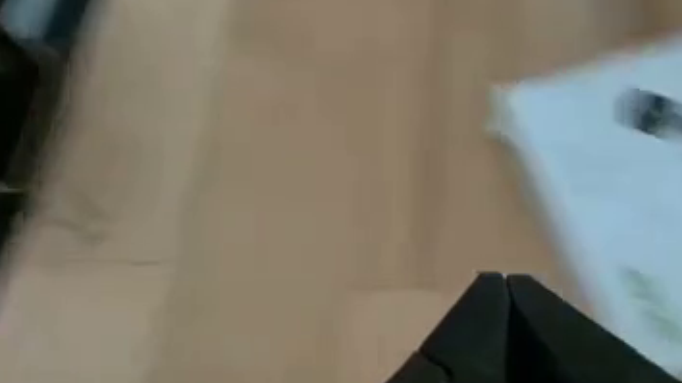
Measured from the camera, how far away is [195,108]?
193 mm

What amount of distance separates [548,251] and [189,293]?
0.09 metres

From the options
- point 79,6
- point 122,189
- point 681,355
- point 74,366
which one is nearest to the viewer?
point 681,355

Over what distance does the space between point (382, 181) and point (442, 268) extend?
0.098ft

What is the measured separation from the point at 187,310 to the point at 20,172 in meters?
0.06

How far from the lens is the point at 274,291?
16.3cm

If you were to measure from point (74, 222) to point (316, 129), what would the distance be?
7.0cm

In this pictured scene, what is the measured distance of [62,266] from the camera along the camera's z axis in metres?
0.18

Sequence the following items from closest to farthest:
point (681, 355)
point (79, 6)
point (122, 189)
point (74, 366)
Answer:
point (681, 355), point (74, 366), point (122, 189), point (79, 6)

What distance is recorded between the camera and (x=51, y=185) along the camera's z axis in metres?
0.19

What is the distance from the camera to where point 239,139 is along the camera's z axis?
18.5cm

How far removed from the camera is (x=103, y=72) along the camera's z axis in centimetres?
20.4

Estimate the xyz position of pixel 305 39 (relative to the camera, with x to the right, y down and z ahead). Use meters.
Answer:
(-0.010, -0.047, 0.198)

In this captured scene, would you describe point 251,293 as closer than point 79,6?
Yes

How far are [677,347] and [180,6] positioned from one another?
0.584ft

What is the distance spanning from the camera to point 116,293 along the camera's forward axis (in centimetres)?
17.0

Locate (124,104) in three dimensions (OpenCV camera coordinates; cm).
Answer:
(-6.3, -2.6, 19.7)

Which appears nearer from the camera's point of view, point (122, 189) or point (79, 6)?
point (122, 189)

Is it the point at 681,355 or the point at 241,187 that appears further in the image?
the point at 241,187

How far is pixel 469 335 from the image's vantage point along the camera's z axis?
7.7 centimetres

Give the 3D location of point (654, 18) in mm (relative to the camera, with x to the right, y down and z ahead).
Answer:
(98, -54, 182)

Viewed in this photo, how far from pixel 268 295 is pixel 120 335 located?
0.04 m

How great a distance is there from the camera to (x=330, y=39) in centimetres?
19.7
